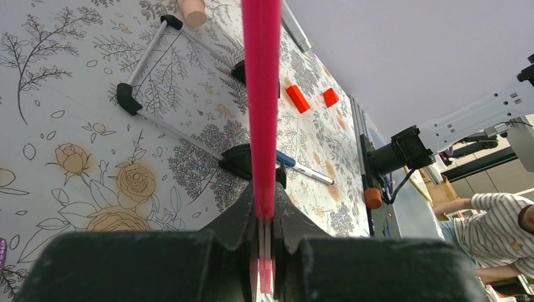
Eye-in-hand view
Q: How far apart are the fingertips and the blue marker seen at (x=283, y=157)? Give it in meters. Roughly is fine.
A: 0.19 meters
